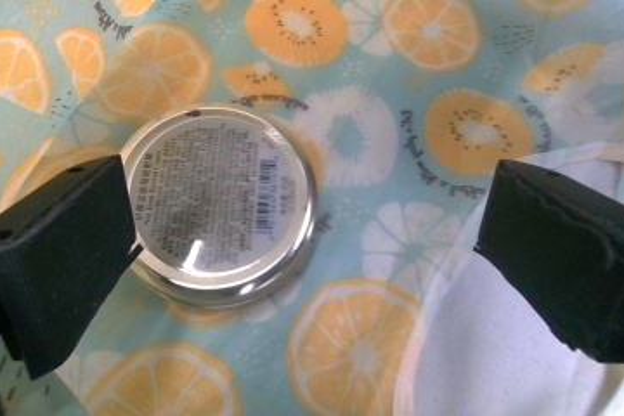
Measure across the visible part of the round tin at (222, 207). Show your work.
Real size: about 6.9 cm
Endpoints: (208, 105), (236, 304)
Size in the image = sqrt((236 - 208)^2 + (304 - 105)^2) = 201 px
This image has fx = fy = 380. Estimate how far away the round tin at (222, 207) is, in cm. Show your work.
Distance = focal length * real size / size in the image = 380 * 6.9 / 201 = 13.0 cm
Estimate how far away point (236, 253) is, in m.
0.117
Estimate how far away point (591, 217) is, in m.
0.064
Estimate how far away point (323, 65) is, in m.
0.170
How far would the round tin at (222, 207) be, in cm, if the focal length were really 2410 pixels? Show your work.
Distance = focal length * real size / size in the image = 2410 * 6.9 / 201 = 82.7 cm
